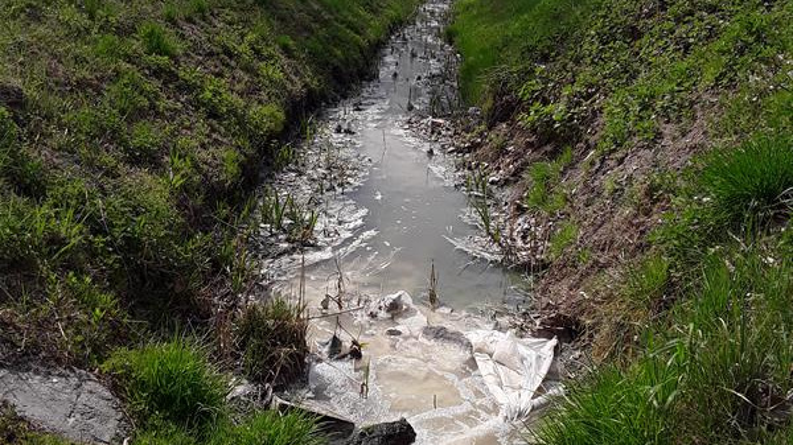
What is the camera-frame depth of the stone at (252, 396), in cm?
533.6
